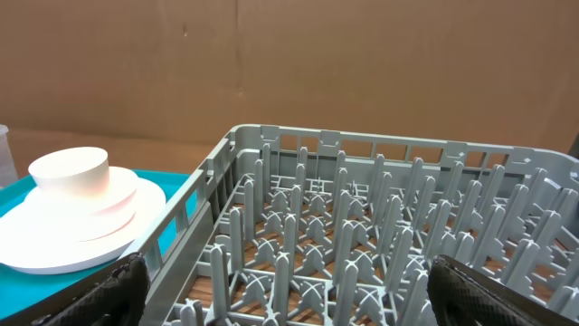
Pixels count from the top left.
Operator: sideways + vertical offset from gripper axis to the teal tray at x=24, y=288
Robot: 26.3 cm to the left, then 16.5 cm down
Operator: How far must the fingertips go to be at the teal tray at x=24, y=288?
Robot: 34.0 cm
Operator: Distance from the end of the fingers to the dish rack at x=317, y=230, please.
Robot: 27.6 cm
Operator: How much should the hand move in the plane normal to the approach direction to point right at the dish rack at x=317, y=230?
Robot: 3.6 cm to the right, then 15.7 cm down
